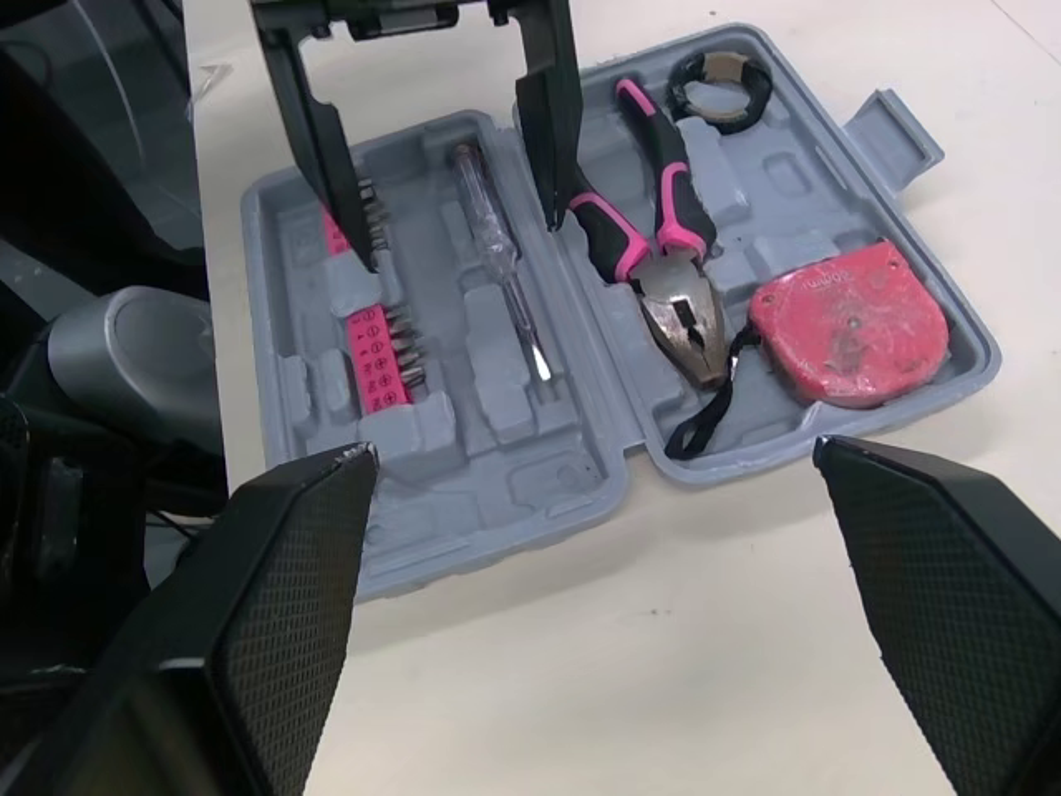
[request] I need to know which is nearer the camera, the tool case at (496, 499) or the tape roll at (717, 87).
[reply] The closer one is the tool case.
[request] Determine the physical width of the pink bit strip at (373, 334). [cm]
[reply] Somewhere near 1.7 centimeters.
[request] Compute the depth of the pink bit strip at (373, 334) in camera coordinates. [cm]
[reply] I'd say 25.0 centimeters.
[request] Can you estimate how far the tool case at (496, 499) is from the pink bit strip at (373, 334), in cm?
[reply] Close to 8.1 centimeters.
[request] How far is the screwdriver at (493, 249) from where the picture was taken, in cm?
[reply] 26.1 centimeters or so.
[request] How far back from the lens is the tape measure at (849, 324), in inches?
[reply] I'd estimate 8.6 inches.
